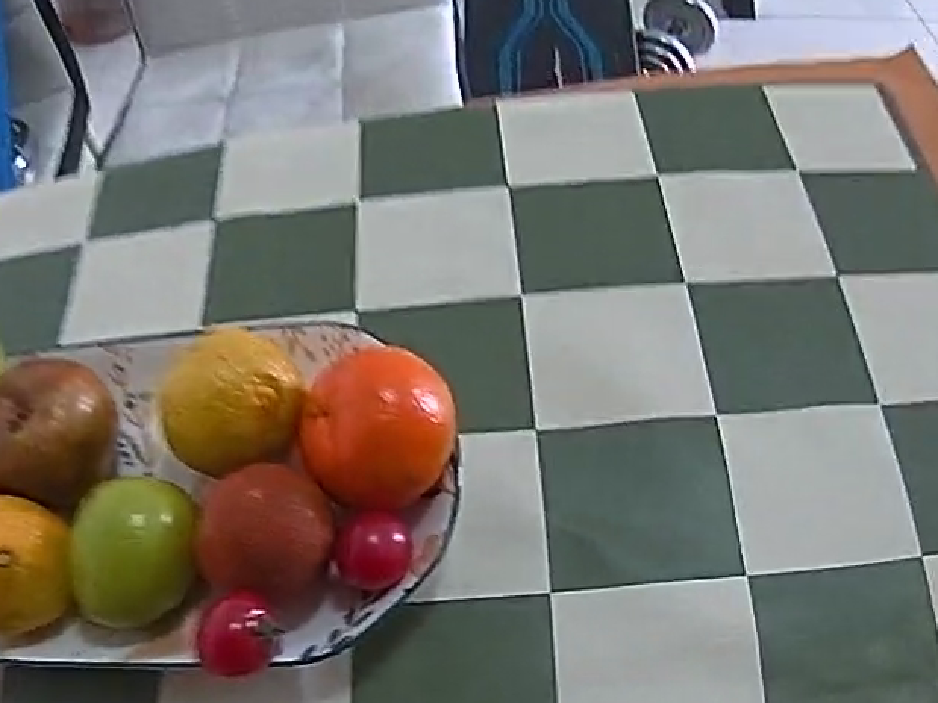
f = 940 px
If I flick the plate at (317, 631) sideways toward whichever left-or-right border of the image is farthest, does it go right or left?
right

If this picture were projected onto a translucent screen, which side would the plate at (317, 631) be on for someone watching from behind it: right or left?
right

